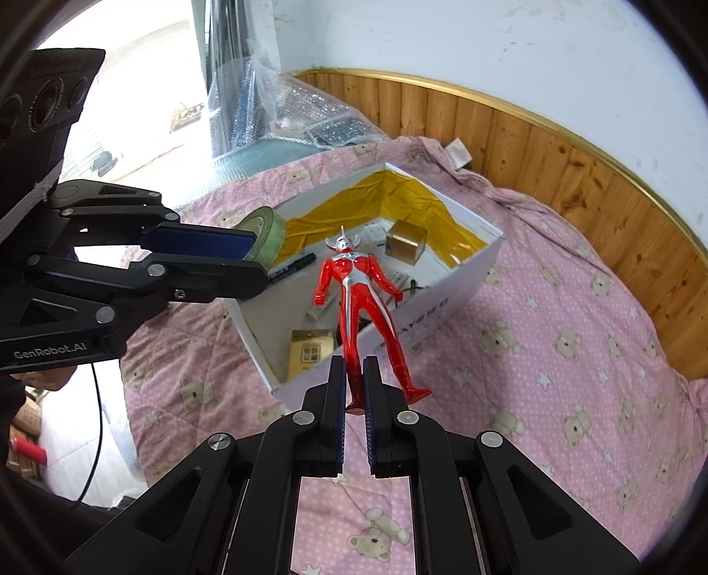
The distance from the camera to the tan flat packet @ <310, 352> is 12.3 inches.
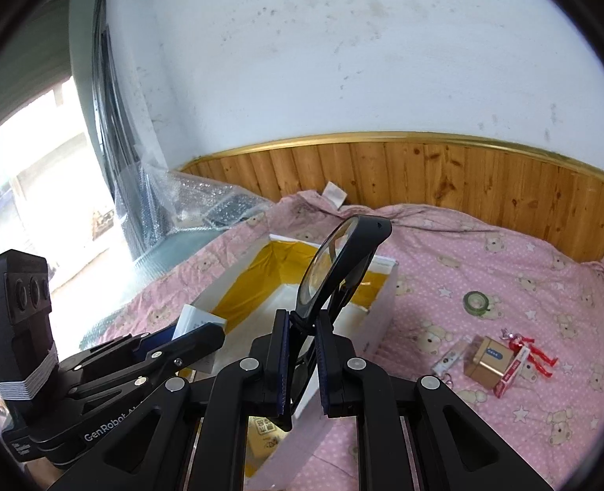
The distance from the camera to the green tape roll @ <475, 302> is 12.8 inches.
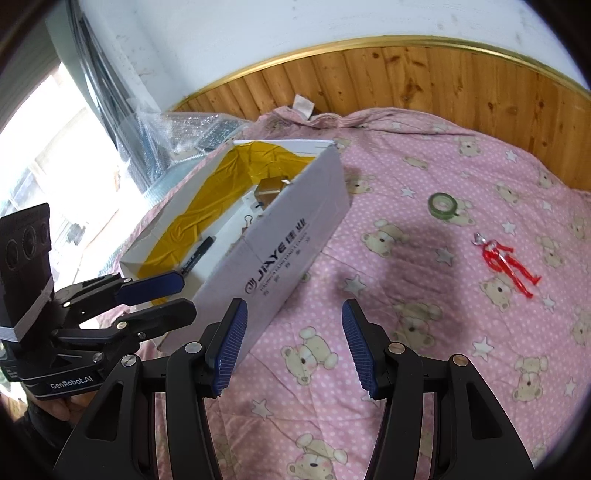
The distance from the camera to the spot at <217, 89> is 26.8 inches.
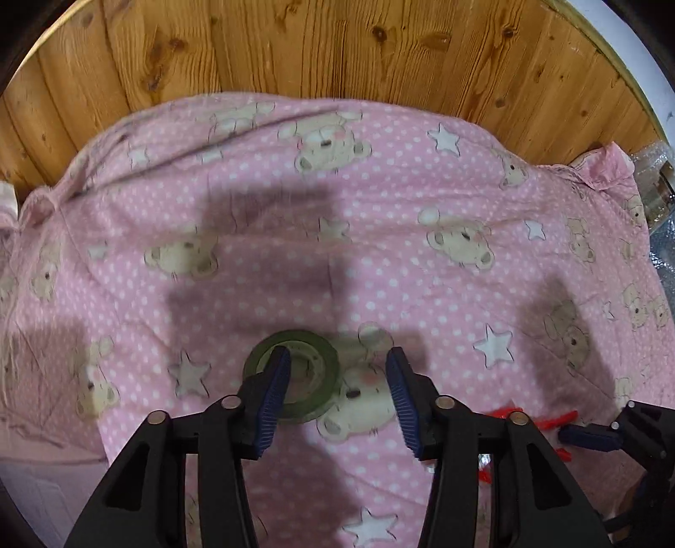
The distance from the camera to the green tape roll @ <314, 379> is 4.8 inches.
